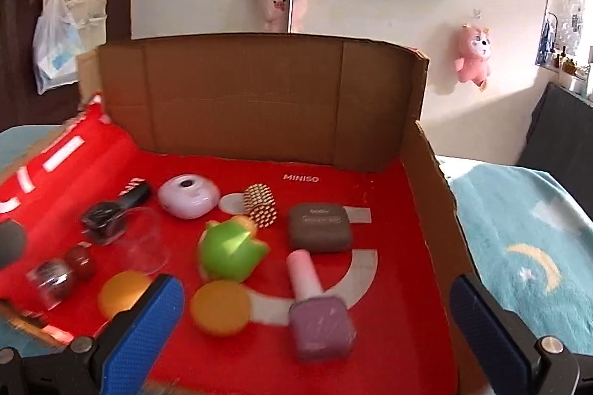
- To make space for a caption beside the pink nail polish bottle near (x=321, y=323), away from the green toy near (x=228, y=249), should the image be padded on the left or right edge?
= right
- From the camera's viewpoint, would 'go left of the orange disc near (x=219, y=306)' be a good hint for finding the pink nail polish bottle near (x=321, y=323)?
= no
